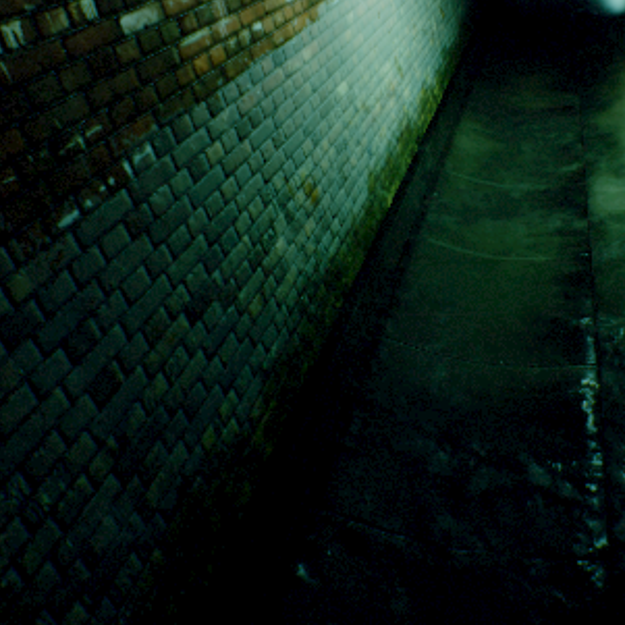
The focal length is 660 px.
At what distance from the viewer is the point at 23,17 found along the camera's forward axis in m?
2.08

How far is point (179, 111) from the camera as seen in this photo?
111 inches

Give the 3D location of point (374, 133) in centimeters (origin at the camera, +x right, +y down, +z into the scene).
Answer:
(49, -140, 502)

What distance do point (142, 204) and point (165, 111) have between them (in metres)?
0.43

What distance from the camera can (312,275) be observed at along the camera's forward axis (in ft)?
12.7

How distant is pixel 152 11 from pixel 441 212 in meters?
3.32

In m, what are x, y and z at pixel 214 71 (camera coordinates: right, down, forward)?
(-0.45, -1.13, 3.06)

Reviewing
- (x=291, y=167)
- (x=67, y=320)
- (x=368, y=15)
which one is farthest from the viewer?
(x=368, y=15)

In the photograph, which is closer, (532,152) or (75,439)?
(75,439)

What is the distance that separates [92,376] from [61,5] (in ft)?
4.02

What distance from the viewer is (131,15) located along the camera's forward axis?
99.8 inches

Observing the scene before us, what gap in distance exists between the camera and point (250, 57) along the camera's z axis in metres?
3.35

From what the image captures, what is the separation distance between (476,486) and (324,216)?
1.76 m

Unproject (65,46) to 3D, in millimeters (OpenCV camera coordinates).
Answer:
(-811, -893, 2243)

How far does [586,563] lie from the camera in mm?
2930

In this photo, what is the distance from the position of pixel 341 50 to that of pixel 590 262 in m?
2.40

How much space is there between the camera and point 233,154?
318 cm

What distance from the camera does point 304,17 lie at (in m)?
3.97

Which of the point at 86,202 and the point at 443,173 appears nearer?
the point at 86,202

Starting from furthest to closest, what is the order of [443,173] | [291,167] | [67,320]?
[443,173], [291,167], [67,320]

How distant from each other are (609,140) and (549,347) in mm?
3570

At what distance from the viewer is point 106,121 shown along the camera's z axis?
2425mm
